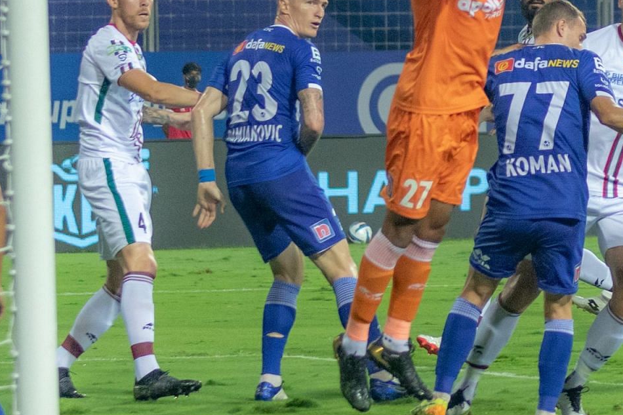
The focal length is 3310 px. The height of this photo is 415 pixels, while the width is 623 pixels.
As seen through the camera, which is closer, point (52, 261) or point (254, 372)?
point (52, 261)

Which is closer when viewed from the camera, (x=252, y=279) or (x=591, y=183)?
(x=591, y=183)

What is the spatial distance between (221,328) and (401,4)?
63.0ft

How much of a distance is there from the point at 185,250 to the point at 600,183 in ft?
54.3

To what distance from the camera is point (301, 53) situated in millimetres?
14741

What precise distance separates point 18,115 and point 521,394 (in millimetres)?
6289

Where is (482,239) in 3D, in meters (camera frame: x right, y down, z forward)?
(0.67, 0.12, 12.84)

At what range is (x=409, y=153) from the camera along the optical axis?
1328cm

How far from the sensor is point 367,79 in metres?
37.5

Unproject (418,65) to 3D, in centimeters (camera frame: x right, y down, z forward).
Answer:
(44, -58, 1347)

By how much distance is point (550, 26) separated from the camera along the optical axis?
1312 centimetres

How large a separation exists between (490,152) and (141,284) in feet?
59.3

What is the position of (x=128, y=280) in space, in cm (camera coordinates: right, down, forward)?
(-82, 33, 1481)

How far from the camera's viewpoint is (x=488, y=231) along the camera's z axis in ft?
42.0

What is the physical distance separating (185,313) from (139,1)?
295 inches

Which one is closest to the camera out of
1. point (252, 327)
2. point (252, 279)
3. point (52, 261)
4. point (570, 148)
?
point (52, 261)

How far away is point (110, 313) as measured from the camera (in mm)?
15253

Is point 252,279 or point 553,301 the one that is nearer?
point 553,301

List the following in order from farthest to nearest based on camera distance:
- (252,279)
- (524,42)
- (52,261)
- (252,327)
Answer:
(252,279)
(252,327)
(524,42)
(52,261)

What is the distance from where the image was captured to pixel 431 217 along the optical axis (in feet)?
44.0

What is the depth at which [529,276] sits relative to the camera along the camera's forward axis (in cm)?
1329

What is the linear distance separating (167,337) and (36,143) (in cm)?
1102

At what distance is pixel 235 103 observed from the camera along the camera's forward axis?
15.0 metres
